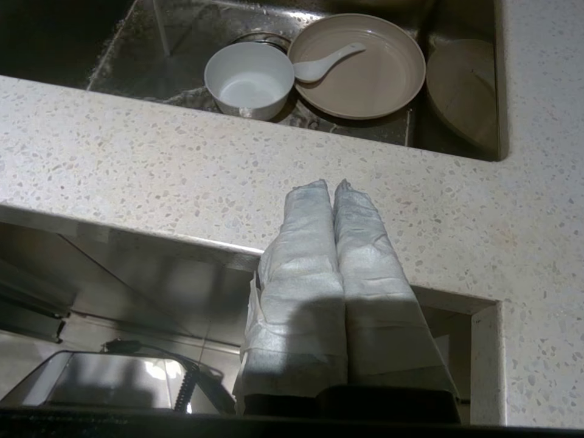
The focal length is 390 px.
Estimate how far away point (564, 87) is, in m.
0.301
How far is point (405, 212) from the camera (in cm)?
25.3
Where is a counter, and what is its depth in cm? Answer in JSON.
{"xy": [143, 159], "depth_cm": 27.3}
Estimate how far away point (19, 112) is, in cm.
28.5
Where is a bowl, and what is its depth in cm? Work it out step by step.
Pixel: (248, 79)
Opposite edges: (203, 70), (292, 87)
Size in pixels = sqrt((292 - 203)**2 + (87 - 70)**2) = 91 px
True size ~ 12.7 cm
Depth = focal length * true size / size in pixels = 390 * 12.7 / 91 = 54.4 cm
